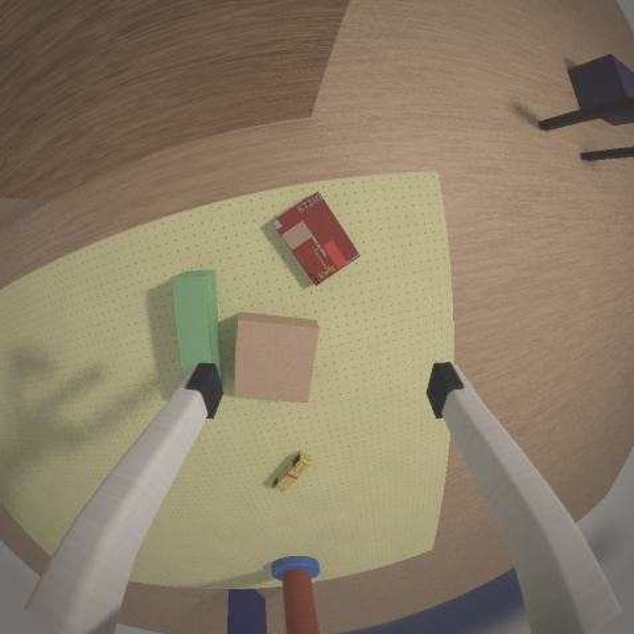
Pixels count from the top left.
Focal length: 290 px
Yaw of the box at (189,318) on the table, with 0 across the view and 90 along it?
88°

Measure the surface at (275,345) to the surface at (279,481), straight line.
18.5 centimeters

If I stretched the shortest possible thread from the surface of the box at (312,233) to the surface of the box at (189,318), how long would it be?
6.6 centimeters

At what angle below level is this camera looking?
73°

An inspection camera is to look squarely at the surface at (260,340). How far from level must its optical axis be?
90°

